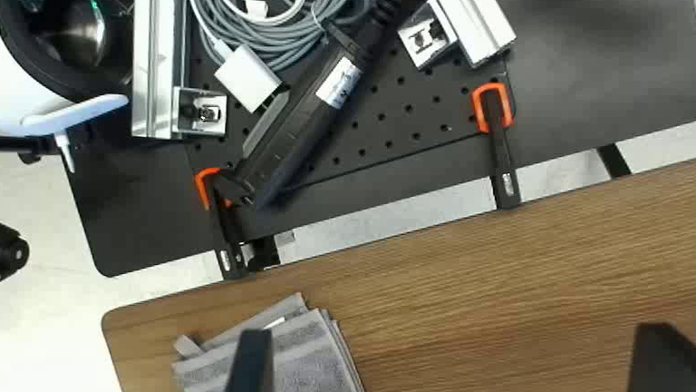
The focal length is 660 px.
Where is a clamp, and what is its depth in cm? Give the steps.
Location: (490, 107)
Opposite edges: (487, 83), (516, 207)
Size in pixels = sqrt((516 - 487)^2 + (207 - 83)^2) = 127 px
Physical size ≈ 11.3 cm
Depth = focal length * physical size / size in pixels = 660 * 11.3 / 127 = 58.7 cm
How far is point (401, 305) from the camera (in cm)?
65.4
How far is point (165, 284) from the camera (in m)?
1.467
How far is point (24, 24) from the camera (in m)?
0.518
